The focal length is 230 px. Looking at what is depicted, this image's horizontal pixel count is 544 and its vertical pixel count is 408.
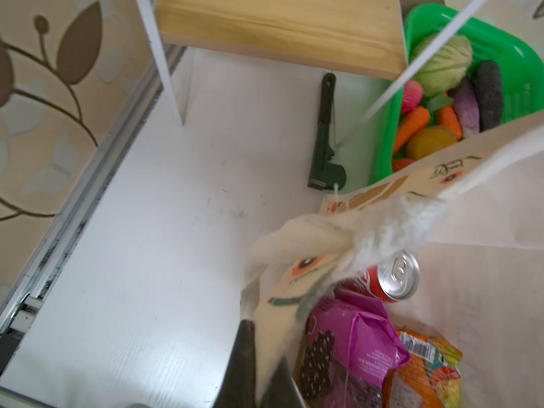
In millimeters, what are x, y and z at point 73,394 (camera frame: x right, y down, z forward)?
(-246, 220, 265)

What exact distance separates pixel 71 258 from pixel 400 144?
1.800 feet

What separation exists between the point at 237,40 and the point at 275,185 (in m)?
0.201

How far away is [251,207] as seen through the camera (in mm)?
368

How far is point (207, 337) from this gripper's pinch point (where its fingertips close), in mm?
264

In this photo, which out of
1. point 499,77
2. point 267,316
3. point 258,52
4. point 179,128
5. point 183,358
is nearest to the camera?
point 267,316

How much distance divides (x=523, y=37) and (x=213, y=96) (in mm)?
561

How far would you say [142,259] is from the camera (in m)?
0.318

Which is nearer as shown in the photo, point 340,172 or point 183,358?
point 183,358

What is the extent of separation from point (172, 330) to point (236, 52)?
0.338 metres

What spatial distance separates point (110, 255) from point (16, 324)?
0.462ft

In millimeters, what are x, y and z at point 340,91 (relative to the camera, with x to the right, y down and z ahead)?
(133, -206, 456)

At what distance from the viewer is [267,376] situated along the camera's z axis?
0.065 metres

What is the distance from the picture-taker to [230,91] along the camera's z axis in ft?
1.351

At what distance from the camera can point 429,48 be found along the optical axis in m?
0.239

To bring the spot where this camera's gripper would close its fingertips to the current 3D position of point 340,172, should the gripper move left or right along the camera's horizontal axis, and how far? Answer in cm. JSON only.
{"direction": "right", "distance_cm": 12.0}

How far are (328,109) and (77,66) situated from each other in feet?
1.280

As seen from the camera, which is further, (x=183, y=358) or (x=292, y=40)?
(x=183, y=358)

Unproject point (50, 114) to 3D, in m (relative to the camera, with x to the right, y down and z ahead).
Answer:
(-0.292, -0.110, 0.280)

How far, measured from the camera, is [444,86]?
422mm

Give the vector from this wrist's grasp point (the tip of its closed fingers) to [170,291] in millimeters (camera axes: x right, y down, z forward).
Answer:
(-139, 66, 222)

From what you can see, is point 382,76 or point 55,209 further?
point 55,209

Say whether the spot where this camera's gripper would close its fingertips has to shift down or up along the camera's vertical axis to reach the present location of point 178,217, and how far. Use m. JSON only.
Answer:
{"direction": "up", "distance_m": 0.031}

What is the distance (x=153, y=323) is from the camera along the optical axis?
302 mm

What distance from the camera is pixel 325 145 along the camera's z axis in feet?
1.318

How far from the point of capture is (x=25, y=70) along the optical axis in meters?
0.236

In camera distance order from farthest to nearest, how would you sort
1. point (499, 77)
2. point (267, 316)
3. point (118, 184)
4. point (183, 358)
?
point (499, 77), point (118, 184), point (183, 358), point (267, 316)
